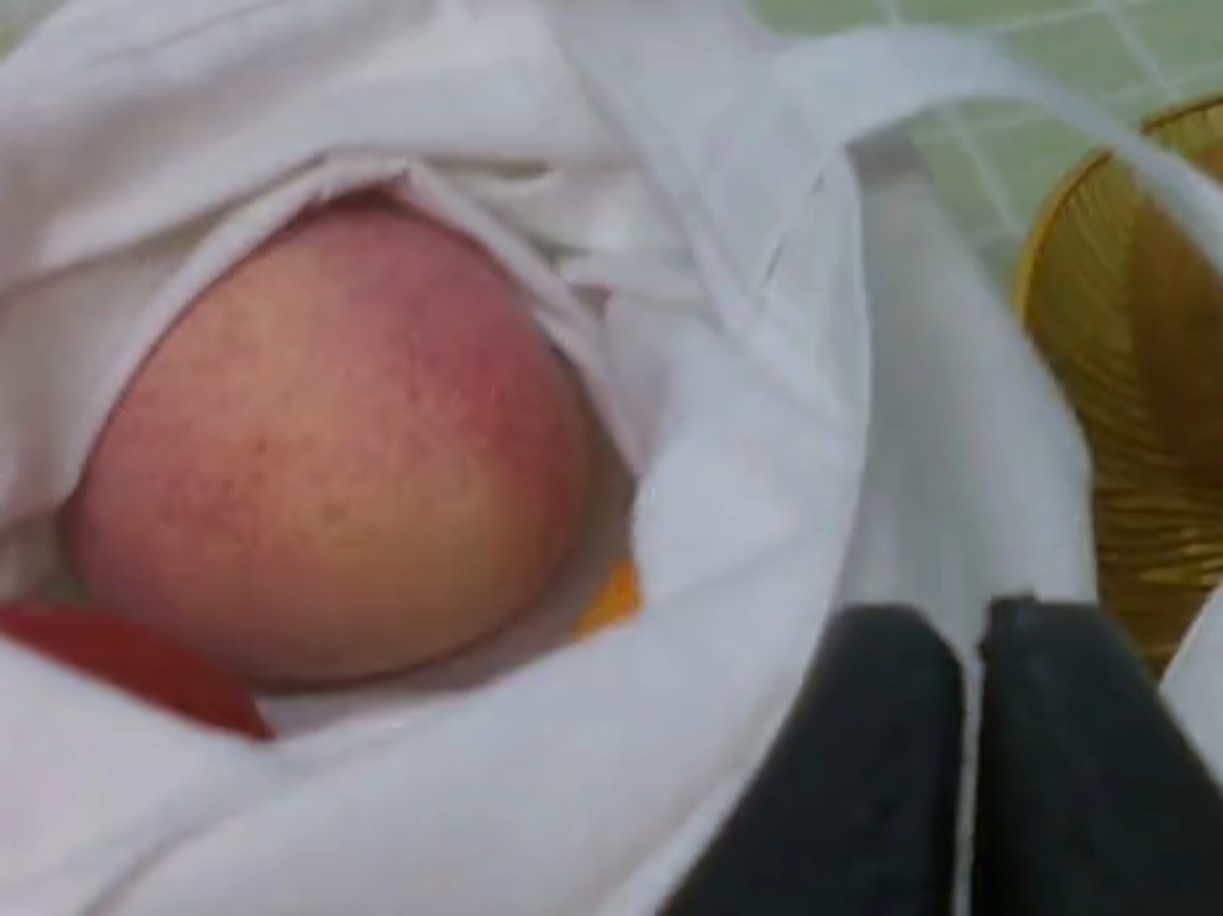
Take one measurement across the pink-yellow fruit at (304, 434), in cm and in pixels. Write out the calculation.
Real span ≈ 6.9 cm
Opposite edges: (155, 347), (557, 583)
Apparent span = sqrt((557 - 155)^2 + (583 - 347)^2) = 466 px
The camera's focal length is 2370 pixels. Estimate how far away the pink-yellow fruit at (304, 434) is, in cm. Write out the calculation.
Distance = focal length * real span / apparent span = 2370 * 6.9 / 466 = 35.1 cm
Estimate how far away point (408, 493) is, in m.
0.344
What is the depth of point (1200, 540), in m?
0.393
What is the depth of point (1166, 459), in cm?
40.4
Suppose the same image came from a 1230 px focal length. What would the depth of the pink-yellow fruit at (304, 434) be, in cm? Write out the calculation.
Distance = focal length * real span / apparent span = 1230 * 6.9 / 466 = 18.2 cm
